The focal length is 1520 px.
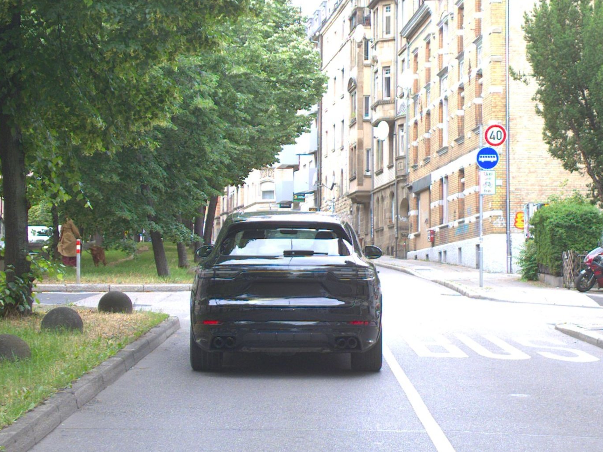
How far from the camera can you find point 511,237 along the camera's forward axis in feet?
174

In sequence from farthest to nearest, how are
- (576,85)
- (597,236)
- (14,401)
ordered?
(576,85)
(597,236)
(14,401)

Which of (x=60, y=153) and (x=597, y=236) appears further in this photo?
(x=597, y=236)

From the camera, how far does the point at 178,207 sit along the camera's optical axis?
38.5m

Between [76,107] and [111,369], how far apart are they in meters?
5.19

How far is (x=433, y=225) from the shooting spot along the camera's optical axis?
71407mm

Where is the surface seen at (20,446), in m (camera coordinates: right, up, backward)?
(-1.78, -1.39, -9.59)

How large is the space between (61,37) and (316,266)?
7078 mm

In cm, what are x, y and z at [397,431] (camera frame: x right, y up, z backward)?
(71, -153, -1128)

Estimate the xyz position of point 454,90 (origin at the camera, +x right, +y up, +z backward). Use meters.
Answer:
(6.48, 5.73, -64.31)

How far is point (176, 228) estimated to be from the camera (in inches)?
1507

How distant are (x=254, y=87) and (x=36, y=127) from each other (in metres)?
25.3

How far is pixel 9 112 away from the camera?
2004cm

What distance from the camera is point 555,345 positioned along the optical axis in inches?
821

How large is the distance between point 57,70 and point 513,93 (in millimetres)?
35876

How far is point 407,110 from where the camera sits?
77238mm

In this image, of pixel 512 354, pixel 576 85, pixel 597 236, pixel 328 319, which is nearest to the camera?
pixel 328 319

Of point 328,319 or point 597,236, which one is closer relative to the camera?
point 328,319

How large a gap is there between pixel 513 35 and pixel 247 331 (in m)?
40.4

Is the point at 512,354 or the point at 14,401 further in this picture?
the point at 512,354

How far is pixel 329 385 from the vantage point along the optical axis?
578 inches

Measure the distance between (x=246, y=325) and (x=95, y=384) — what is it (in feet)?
5.75

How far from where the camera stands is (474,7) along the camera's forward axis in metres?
59.3
